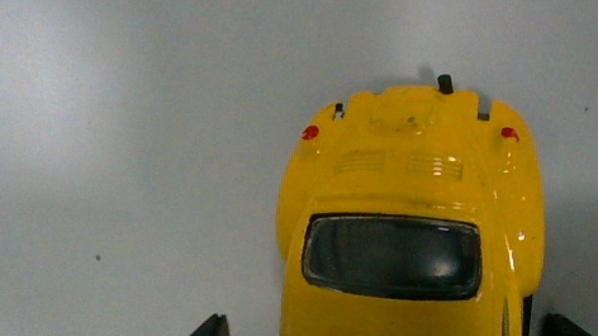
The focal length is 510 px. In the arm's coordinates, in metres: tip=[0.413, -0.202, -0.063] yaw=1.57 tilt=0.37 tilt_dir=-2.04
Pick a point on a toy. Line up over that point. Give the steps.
Toy: pixel (406, 331)
Where the gripper would land: (375, 317)
Error right in the picture ~ 0.010 m
Error up in the picture ~ 0.014 m, ignoring height (the point only appears below the landing spot because of the viewpoint)
Picture right, in the arm's axes = (cos(yaw), sin(yaw)) = (cos(1.57), sin(1.57)) = (0.001, 1.000)
Picture up, in the arm's axes = (-sin(yaw), cos(yaw)) = (-1.000, 0.001)
Move = error right * picture right + error up * picture up = 0.010 * (0.001, 1.000) + 0.014 * (-1.000, 0.001) = (-0.014, 0.010) m
Goal = tip + move = (0.413, -0.202) + (-0.014, 0.010) = (0.399, -0.192) m
Distance to move = sqrt((-0.014)**2 + 0.010**2) = 0.017 m
Lined up already (within 0.02 m)? 0.017 < 0.02, so yes
